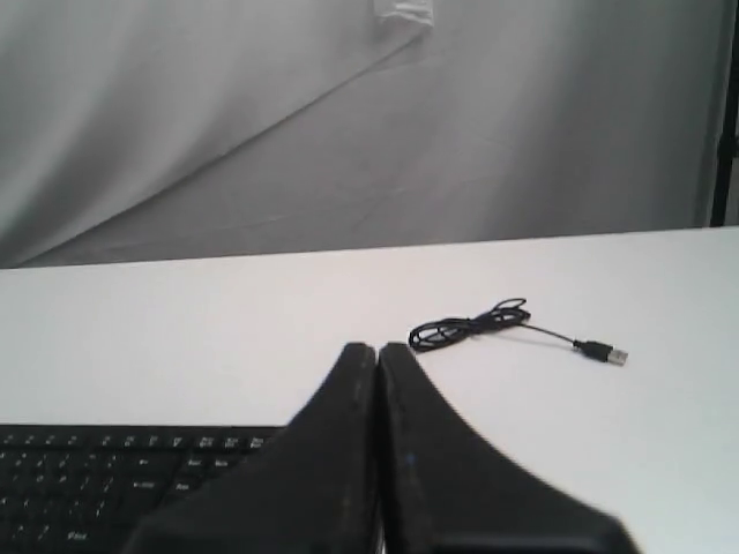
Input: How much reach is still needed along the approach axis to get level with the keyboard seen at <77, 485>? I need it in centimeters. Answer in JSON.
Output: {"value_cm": 21.5}
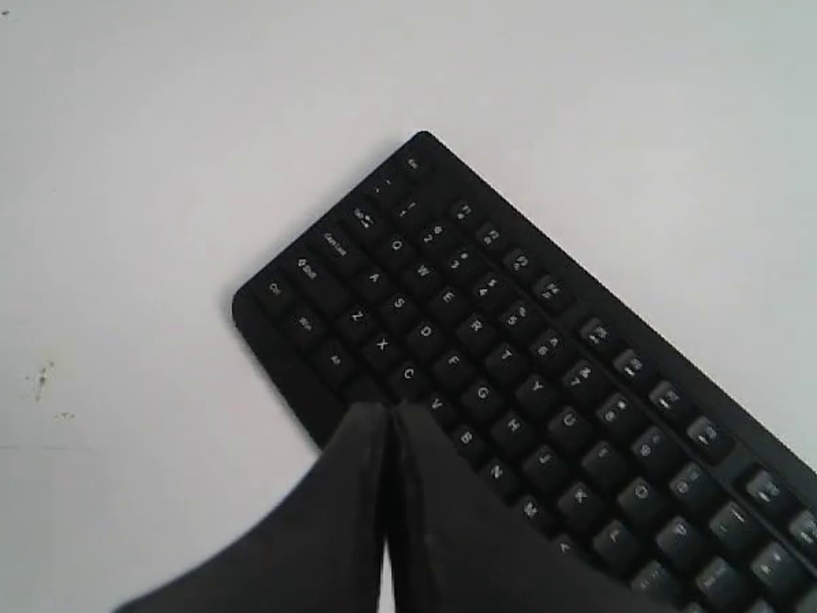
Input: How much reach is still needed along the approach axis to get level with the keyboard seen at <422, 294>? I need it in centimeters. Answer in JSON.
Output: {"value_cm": 19.9}
